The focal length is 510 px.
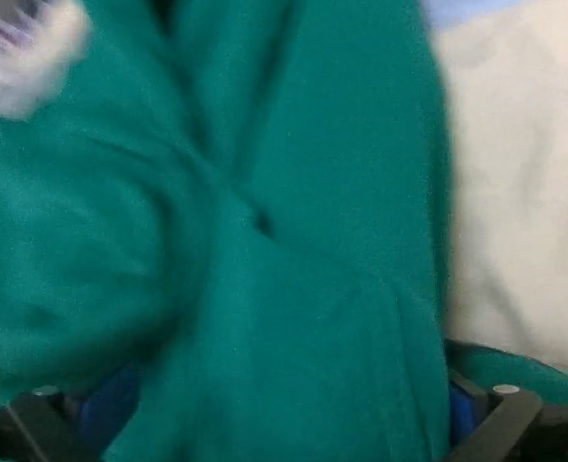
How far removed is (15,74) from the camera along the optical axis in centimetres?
76.8

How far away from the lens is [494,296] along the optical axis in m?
0.170

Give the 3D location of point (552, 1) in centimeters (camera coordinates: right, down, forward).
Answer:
(12.4, -10.7, 19.2)

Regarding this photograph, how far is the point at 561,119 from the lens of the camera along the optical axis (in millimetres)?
176

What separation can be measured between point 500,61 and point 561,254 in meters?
0.096

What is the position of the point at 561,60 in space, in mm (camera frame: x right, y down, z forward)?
(119, -74, 185)

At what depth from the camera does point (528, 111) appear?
18.8 centimetres

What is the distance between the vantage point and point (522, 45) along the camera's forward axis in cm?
19.9

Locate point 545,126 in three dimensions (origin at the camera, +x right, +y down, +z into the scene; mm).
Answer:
(105, -42, 180)

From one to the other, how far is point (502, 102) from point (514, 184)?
0.133 ft

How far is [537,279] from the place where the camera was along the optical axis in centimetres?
16.2

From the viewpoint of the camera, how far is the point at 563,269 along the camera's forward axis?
0.157 metres

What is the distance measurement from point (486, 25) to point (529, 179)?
87 mm

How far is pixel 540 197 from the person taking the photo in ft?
0.567

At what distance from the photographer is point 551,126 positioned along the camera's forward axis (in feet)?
0.585
